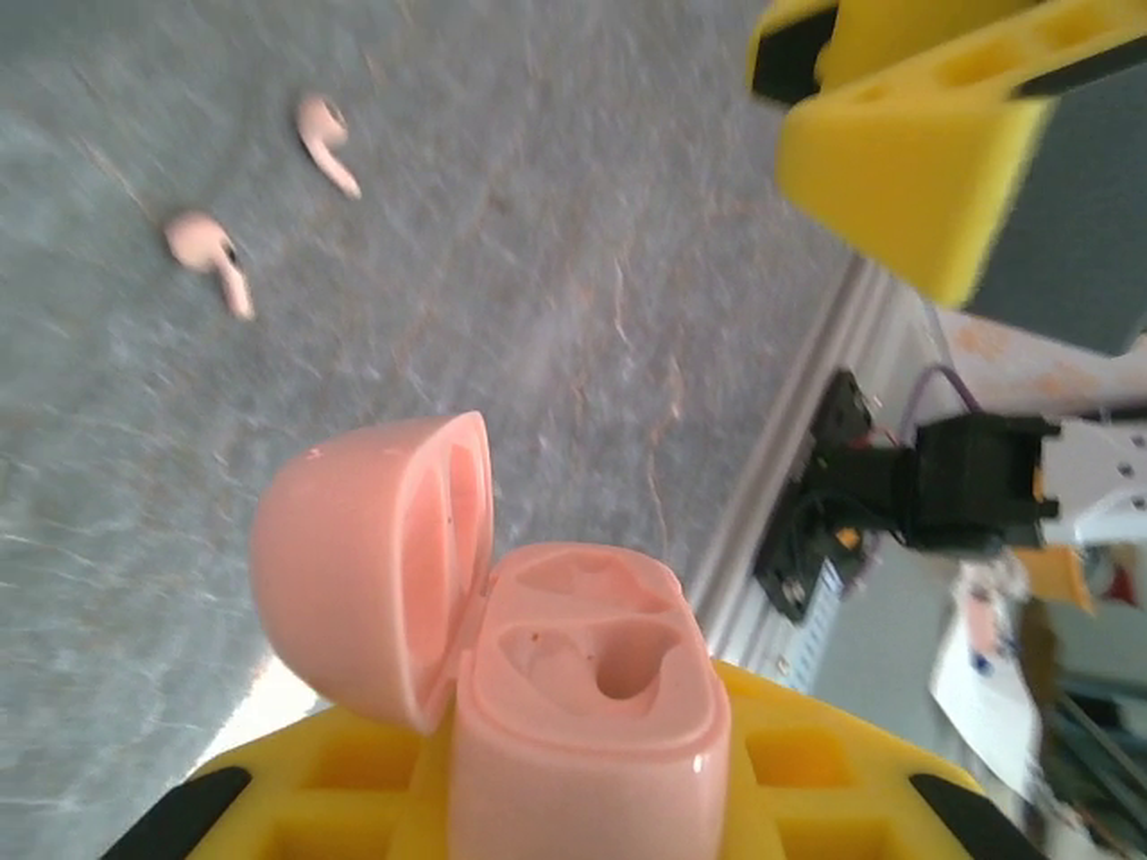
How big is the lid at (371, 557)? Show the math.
Physical size ≈ 2.4 cm
Opposite edges: (371, 427), (371, 717)
Size in pixels = 717 − 427 = 290 px
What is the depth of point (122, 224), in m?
0.21
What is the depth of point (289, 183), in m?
0.24
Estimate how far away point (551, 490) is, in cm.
33.0
